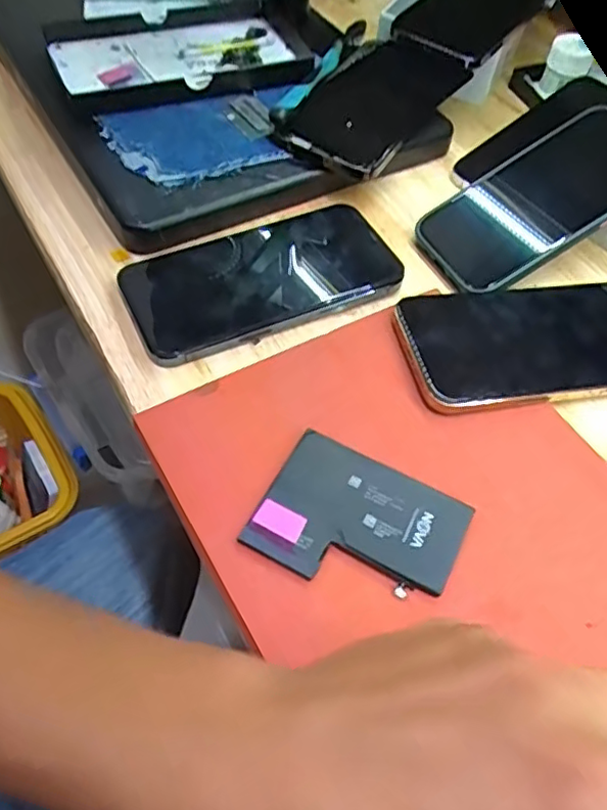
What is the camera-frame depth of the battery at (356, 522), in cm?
28.0
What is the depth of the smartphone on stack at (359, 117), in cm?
43.7
